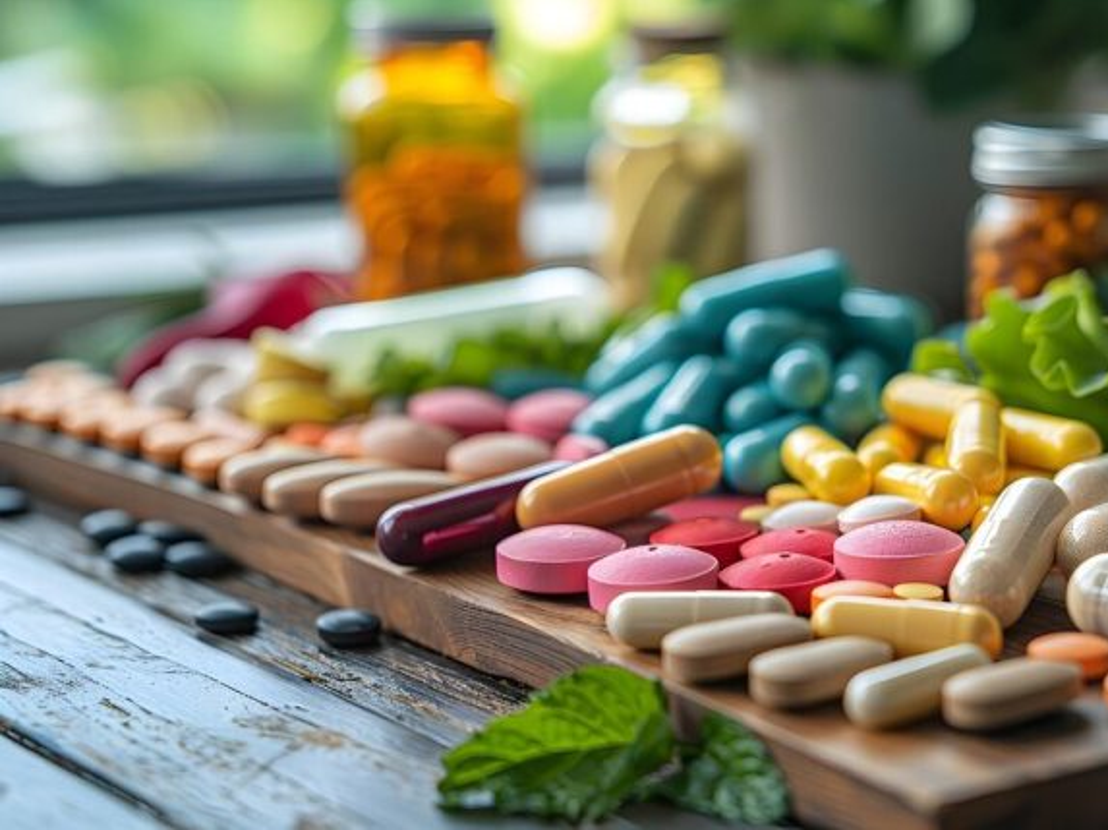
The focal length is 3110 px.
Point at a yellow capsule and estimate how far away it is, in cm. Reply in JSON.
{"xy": [907, 623], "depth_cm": 29.1}
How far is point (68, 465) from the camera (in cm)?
39.8
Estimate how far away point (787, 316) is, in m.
0.373
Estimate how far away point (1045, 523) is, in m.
0.310
